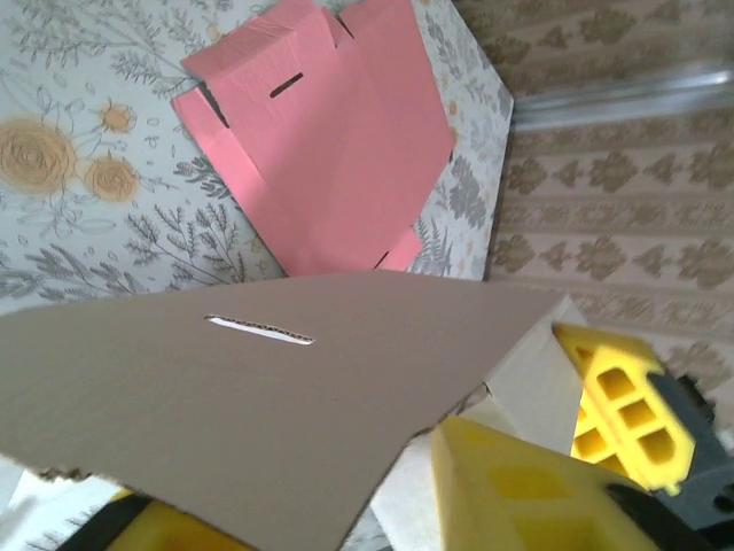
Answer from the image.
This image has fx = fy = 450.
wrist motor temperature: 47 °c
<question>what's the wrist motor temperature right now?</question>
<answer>the wrist motor is at 47 °c.</answer>
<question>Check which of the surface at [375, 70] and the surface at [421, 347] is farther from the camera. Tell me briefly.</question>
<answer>That would be the surface at [375, 70].</answer>
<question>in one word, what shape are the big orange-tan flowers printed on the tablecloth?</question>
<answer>round</answer>
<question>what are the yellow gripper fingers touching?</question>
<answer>they're touching a folded piece with a plain brownish-grey face and a slot in it.</answer>
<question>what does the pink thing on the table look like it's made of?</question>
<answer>thin cardboard</answer>
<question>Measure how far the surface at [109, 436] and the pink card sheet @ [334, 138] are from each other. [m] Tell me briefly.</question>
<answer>I'd say 0.355m.</answer>
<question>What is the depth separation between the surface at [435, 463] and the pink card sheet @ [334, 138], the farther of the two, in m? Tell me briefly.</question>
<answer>The pink card sheet @ [334, 138] is 0.309m farther back.</answer>
